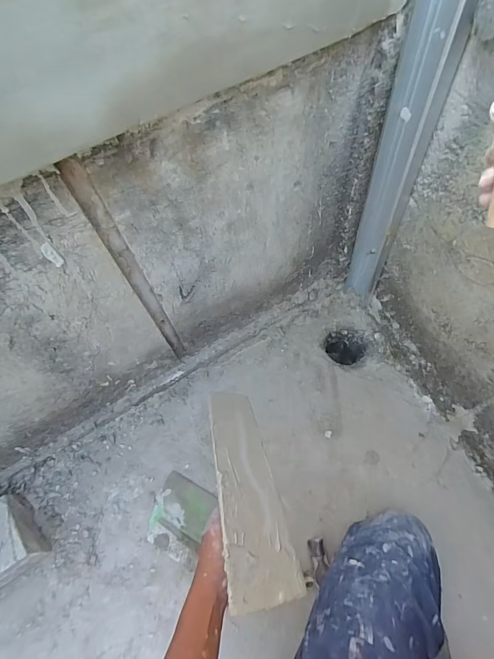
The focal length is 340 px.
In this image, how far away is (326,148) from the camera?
58.8cm

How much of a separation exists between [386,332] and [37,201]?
788mm

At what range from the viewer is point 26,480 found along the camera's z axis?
81.8cm

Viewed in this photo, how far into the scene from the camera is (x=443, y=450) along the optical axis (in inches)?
30.20

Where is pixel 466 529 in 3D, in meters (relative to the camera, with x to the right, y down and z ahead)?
(0.452, 0.409, 0.707)

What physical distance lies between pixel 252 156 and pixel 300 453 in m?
0.630

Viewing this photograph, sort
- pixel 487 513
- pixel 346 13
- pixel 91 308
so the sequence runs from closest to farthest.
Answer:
pixel 346 13, pixel 91 308, pixel 487 513

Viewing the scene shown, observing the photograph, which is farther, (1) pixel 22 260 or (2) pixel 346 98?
(2) pixel 346 98

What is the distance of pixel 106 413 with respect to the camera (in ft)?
2.755

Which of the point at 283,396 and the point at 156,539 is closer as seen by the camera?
the point at 156,539

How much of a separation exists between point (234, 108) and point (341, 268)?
52.5cm

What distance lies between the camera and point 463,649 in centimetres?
62.3

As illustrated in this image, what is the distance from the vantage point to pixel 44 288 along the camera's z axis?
50.4cm

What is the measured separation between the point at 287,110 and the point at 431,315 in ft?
1.647

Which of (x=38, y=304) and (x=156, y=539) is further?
(x=156, y=539)

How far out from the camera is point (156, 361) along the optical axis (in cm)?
81.2

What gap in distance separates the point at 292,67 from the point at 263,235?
0.282 metres

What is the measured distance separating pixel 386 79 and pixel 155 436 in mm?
847

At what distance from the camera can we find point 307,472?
0.777 meters

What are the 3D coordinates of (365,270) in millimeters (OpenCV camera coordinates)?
(307, -154, 875)

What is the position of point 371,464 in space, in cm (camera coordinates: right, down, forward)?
(27.8, 30.1, 76.7)

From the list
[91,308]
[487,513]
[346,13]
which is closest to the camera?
[346,13]

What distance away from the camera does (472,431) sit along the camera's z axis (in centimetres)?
73.3
